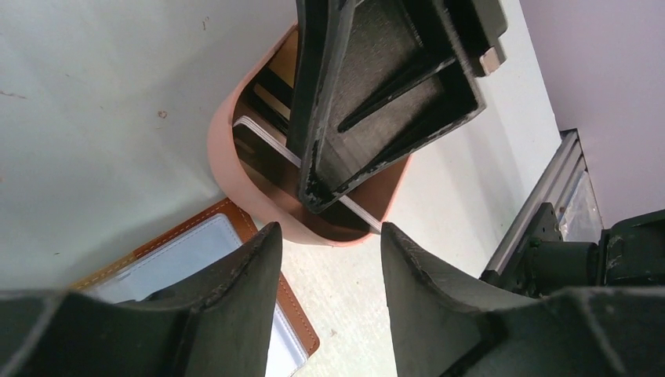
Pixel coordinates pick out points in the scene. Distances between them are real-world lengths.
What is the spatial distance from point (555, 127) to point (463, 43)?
1.587 feet

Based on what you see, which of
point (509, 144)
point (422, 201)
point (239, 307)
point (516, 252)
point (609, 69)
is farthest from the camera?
point (609, 69)

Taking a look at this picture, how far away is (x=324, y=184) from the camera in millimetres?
137

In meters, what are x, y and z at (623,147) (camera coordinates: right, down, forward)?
(0.471, -0.069, 0.542)

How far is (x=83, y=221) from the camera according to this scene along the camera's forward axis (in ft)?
0.461

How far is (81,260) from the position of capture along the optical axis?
0.455ft

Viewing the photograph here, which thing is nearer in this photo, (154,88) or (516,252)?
(154,88)

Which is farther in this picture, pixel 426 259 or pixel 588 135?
pixel 588 135

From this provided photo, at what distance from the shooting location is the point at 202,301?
0.068 m

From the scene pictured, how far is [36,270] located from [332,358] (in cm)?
16.1

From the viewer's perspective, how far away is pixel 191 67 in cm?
17.5

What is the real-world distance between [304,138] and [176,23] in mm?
91

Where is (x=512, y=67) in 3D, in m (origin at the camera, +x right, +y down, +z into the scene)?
(0.233, -0.159, 0.437)

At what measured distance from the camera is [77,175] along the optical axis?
0.140m

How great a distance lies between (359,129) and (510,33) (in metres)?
0.428

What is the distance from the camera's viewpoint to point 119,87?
0.153 m

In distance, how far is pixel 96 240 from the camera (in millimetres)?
143
